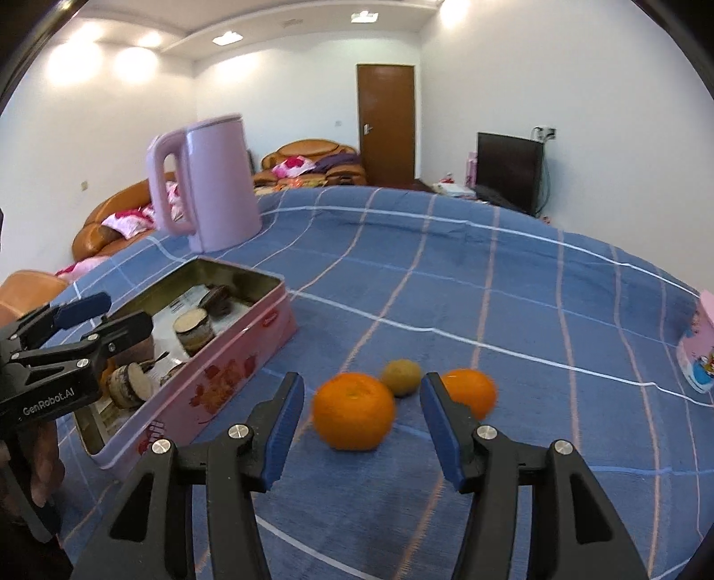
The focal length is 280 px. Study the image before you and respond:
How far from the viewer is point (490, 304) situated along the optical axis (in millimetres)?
249

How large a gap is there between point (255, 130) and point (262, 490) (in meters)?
4.501

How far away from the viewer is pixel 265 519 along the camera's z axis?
105mm

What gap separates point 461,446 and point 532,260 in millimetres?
284

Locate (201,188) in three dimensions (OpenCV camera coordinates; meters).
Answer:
(-0.234, -0.176, 0.330)

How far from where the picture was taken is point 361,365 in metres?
0.195

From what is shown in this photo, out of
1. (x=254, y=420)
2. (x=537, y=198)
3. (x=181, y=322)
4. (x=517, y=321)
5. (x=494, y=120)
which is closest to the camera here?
(x=254, y=420)

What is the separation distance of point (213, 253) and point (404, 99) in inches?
167.46

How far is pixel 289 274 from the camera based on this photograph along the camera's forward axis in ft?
1.004

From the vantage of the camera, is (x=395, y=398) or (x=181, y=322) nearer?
(x=395, y=398)

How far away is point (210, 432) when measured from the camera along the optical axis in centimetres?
14.8

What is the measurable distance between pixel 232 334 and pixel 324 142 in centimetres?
396.8

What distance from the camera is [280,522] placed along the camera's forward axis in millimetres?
105

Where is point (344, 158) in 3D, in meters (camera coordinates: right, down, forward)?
(-0.196, -1.900, 3.145)

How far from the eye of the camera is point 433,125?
291.8 centimetres

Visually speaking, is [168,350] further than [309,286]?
No

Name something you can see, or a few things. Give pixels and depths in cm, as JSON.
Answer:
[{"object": "tin", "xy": [250, 353], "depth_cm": 18.2}, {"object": "dimpled loose orange", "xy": [354, 411], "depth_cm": 13.1}, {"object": "small greenish-brown fruit", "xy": [403, 377], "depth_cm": 16.6}]

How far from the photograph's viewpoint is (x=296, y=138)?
3448mm
